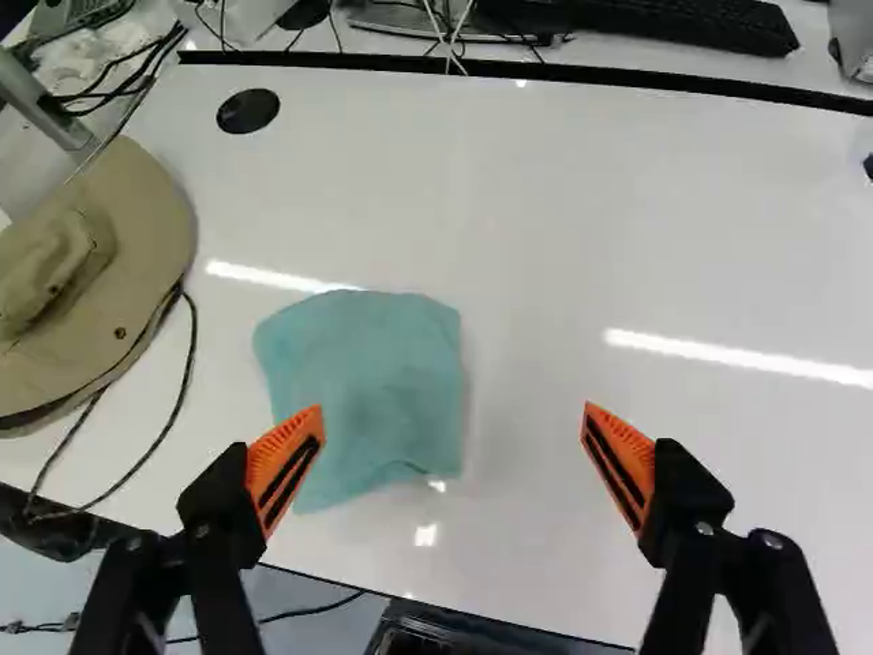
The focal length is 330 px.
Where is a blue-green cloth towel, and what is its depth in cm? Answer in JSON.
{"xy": [368, 389], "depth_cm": 24.5}
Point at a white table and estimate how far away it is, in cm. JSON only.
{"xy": [547, 193], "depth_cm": 37.1}
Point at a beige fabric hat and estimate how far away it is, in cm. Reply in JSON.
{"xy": [115, 273], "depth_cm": 33.7}
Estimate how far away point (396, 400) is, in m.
0.244
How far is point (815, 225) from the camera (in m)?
0.340
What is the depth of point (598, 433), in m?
0.160
